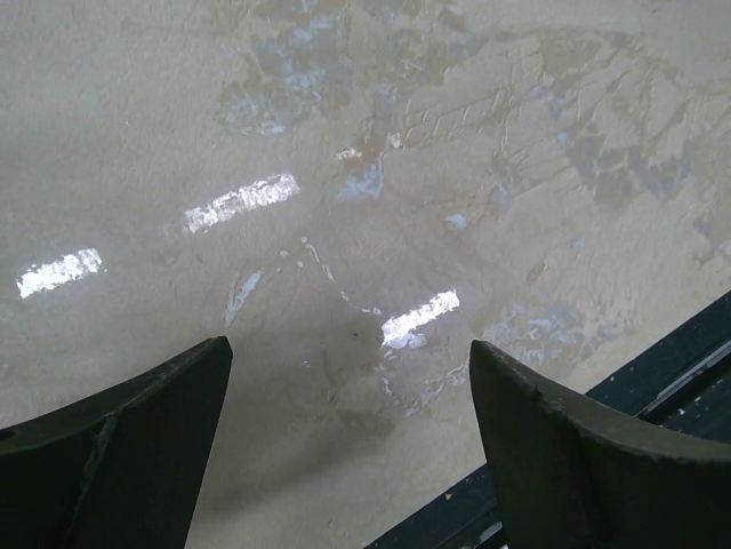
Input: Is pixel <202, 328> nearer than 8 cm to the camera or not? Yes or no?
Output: No
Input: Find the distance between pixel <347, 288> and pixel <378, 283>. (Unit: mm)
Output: 14 mm
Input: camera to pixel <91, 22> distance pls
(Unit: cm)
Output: 16.2 cm
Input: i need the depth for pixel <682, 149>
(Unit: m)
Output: 0.253 m
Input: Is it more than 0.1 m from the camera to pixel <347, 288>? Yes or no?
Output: Yes
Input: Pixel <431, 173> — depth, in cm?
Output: 20.3 cm
